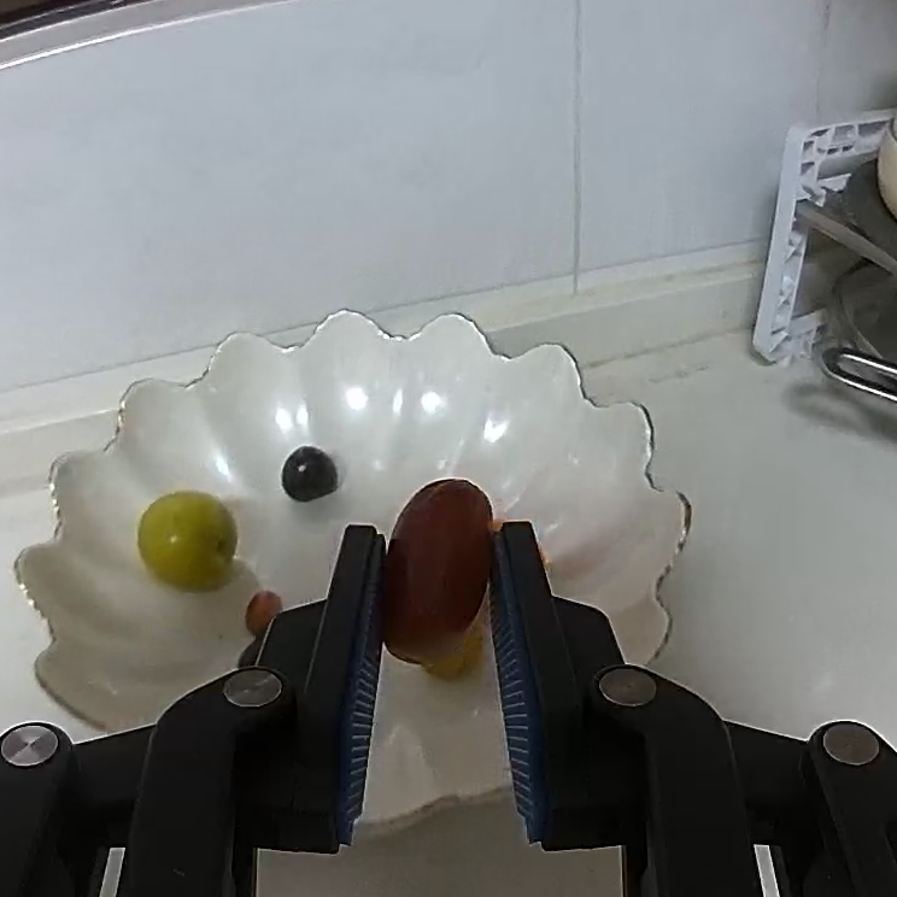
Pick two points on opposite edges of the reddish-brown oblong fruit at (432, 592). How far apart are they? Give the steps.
Physical size ≈ 3.3 cm
Opposite edges: (417, 665), (457, 478)
Apparent size = sqrt((457 - 417)^2 + (665 - 478)^2) = 191 px
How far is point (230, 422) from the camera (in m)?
0.39
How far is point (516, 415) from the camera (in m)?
0.38
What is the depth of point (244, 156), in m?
0.37
